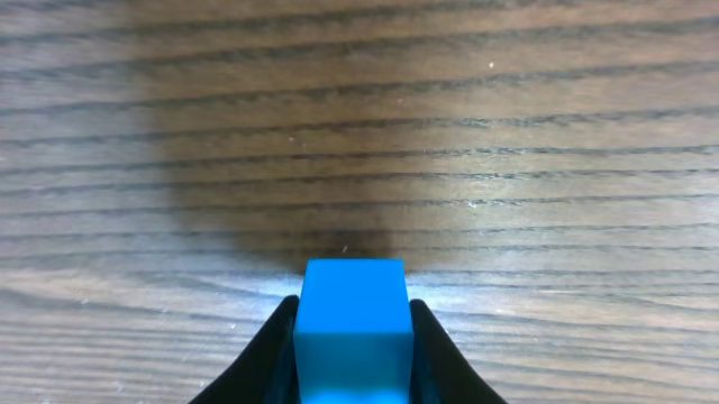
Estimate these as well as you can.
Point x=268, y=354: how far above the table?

4.4 cm.

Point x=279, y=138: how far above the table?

0.0 cm.

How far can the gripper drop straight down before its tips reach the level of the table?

1.6 cm.

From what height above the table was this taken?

9.2 cm.

